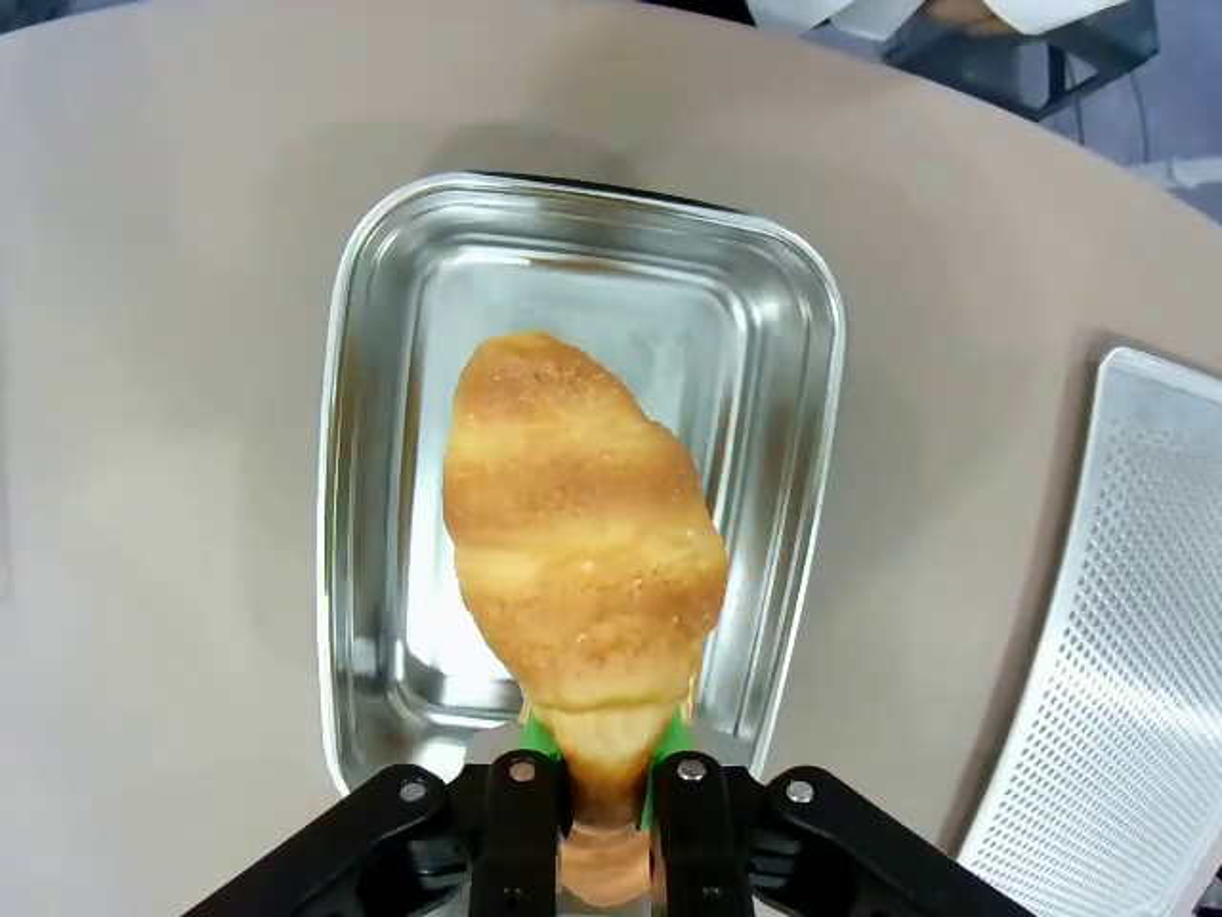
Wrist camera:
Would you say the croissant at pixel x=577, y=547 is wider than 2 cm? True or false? true
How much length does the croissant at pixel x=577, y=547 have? roughly 7.3 cm
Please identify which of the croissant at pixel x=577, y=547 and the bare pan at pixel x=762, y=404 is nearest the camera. the croissant
